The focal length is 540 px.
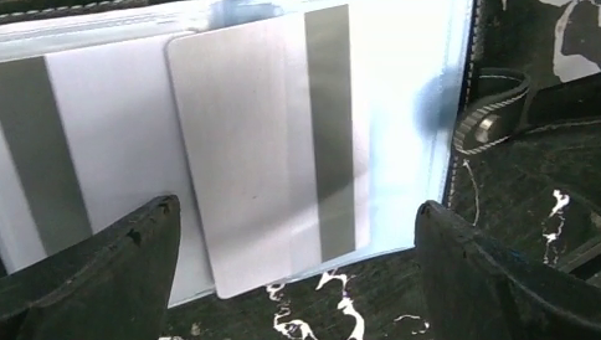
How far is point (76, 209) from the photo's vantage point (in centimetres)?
14.5

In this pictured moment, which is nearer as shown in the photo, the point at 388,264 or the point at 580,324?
the point at 580,324

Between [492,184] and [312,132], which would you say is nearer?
[312,132]

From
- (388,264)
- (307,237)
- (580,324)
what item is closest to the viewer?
(580,324)

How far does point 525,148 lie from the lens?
0.17 metres

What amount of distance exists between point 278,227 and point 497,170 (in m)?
0.09

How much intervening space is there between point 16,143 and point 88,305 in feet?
0.20

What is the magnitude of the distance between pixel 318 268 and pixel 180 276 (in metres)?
0.05

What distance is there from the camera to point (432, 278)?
0.426 feet

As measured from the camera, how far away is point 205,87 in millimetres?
141

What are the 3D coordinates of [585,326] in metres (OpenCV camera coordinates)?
(0.033, 0.018, 0.062)

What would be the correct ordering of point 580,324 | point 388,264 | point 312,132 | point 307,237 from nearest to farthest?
point 580,324 < point 312,132 < point 307,237 < point 388,264

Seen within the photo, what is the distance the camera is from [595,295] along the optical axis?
82 millimetres

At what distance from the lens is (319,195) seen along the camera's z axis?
17.4 centimetres

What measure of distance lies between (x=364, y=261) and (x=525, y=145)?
7.4 centimetres

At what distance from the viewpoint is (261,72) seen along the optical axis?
0.14 meters

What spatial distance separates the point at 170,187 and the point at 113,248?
0.05 m

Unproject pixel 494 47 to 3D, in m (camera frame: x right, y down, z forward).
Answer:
(0.065, -0.041, 0.178)

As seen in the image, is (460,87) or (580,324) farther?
(460,87)

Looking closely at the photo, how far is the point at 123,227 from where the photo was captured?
4.61 inches

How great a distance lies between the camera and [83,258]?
98mm

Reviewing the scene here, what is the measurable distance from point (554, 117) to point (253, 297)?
0.12 m

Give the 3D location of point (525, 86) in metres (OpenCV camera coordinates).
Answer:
(0.072, -0.027, 0.169)
